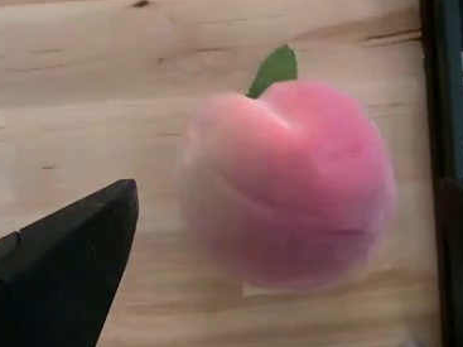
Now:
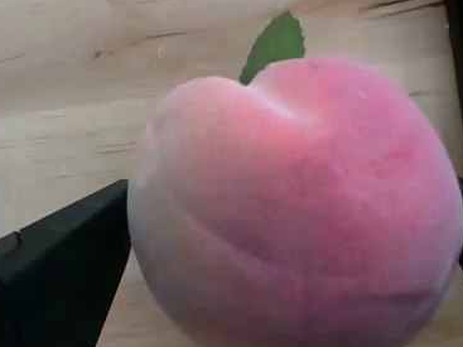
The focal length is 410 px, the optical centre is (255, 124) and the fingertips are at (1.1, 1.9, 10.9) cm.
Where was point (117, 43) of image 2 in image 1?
[176, 53]
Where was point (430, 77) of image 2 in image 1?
[408, 92]
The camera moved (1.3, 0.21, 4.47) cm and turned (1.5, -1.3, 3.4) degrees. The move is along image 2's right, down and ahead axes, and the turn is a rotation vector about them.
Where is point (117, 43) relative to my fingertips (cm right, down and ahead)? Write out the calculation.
In image 1: (176, 53)
Lens distortion: small
With the camera's turn undone = (176, 53) rotated by (-1.5, 1.3, -3.4) degrees = (182, 69)
Shift in x = 182 - 117 = 65 px
Pixels from centre = 182 - 255 = -73 px
Depth = (focal length * move right - pixels from centre * move ahead) / shift = (410 * 1.3 - (-73) * 4.47) / 65 = (533 - (-326.31)) / 65 = 859.31 / 65 = 13.2 cm
Right of the camera = (x - centre x) * depth / focal length = (117 - 255) * 13.2 / 410 = -4.4 cm
Down from the camera = (y - centre y) * depth / focal length = (43 - 124) * 13.2 / 410 = -2.6 cm
From the fingertips = (right, down, depth) - fingertips = (-4.4, -2.6, 13.2) - (1.1, 1.9, 10.9) = (-5.5, -4.5, 2.3) cm
Between the fingers? no
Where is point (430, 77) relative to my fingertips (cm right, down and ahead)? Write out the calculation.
In image 1: (408, 92)
Lens distortion: small
With the camera's turn undone = (408, 92) rotated by (-1.5, 1.3, -3.4) degrees = (416, 93)
Shift in y = 93 - 77 = 16 px
Pixels from centre = 93 - 124 = -31 px
Depth = (focal length * move down - pixels from centre * move ahead) / shift = (410 * 0.21 - (-31) * 4.47) / 16 = (86.1 - (-138.57)) / 16 = 224.67 / 16 = 14.0 cm
Right of the camera = (x - centre x) * depth / focal length = (430 - 255) * 14.0 / 410 = 6.0 cm
Down from the camera = (y - centre y) * depth / focal length = (77 - 124) * 14.0 / 410 = -1.6 cm
From the fingertips = (right, down, depth) - fingertips = (6.0, -1.6, 14.0) - (1.1, 1.9, 10.9) = (4.9, -3.5, 3.1) cm
Between the fingers? no
